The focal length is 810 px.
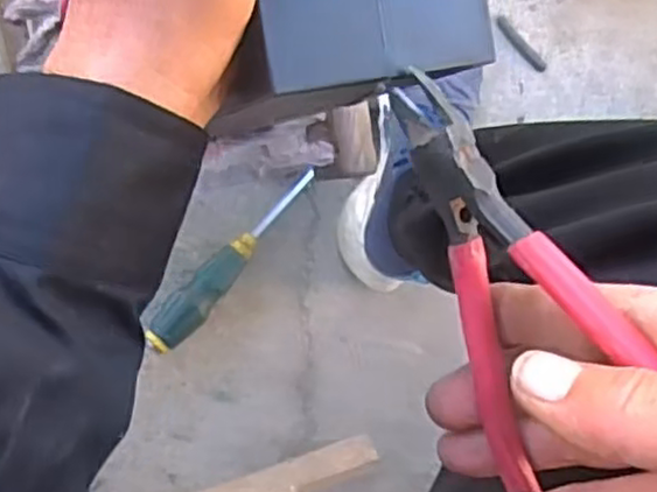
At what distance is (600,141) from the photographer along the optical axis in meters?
0.419

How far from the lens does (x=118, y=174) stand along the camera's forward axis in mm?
203

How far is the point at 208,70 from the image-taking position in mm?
215

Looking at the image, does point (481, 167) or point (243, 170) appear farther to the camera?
point (243, 170)

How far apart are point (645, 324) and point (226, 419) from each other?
1.947 feet

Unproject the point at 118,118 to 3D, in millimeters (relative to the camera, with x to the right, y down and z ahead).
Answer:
(-54, -33, 201)

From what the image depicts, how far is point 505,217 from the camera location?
226mm

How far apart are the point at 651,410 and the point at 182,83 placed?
13.8cm

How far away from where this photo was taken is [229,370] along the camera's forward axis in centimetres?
75.6

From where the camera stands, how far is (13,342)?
188 millimetres

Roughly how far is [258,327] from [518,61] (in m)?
0.368

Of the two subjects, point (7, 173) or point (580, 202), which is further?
point (580, 202)

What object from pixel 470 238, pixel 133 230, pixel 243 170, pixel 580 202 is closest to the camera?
pixel 133 230

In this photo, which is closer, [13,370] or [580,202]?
[13,370]

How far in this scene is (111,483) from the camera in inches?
28.51

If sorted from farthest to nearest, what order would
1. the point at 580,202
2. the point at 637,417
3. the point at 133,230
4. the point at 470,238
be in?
1. the point at 580,202
2. the point at 470,238
3. the point at 133,230
4. the point at 637,417

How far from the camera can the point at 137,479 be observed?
73.4 centimetres

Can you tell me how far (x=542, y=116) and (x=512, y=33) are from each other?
0.088 m

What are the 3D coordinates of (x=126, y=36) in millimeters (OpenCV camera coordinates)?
(-52, -54, 201)

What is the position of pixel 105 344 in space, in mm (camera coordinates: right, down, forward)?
(-61, 27, 220)

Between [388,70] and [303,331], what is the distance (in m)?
0.550

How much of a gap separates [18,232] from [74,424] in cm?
5.1

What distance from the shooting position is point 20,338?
189 millimetres
